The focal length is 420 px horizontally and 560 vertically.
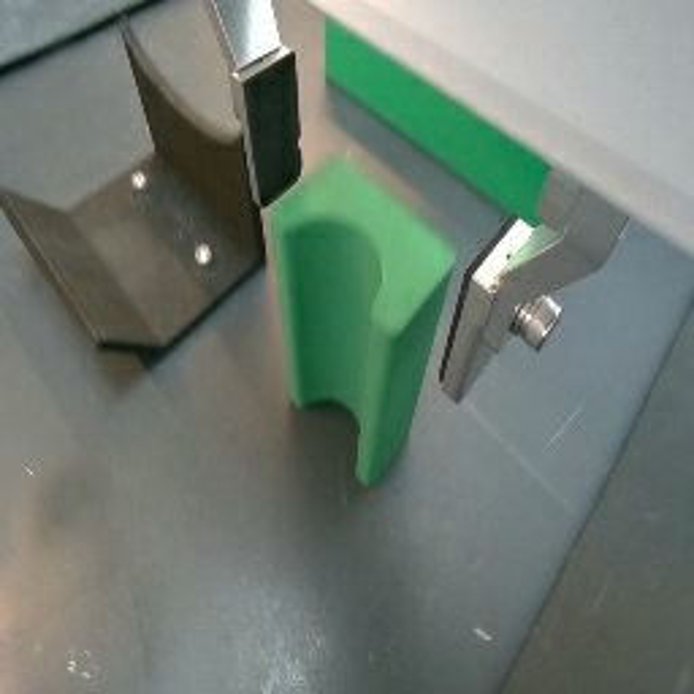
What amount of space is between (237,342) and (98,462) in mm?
85

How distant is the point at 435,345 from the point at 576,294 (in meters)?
0.10

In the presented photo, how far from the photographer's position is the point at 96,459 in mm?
215

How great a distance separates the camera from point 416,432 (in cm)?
22.5

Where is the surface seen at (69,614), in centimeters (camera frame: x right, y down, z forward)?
(-11.9, 8.8, 18.4)

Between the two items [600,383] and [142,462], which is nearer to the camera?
[142,462]

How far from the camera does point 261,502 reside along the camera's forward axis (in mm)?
207

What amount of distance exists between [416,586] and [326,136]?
0.840ft

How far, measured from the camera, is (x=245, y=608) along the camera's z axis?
0.612ft

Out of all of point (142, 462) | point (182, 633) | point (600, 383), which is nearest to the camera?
point (182, 633)

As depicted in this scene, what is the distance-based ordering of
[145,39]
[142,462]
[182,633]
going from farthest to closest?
[145,39] > [142,462] > [182,633]

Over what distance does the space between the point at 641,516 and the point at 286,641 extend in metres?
0.16

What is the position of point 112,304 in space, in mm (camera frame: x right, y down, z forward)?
(-127, -18, 235)

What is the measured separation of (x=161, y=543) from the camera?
0.649ft

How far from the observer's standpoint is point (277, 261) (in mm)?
160

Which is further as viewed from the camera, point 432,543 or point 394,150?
point 394,150

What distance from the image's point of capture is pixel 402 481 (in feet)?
0.70

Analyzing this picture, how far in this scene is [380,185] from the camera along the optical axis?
1.019ft

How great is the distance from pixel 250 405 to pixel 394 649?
0.11 meters

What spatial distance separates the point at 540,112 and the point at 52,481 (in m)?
0.24

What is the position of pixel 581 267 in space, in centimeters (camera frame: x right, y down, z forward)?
(5.1, -1.3, 8.8)

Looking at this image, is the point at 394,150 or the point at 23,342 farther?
the point at 394,150

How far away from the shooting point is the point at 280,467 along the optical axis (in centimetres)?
21.5
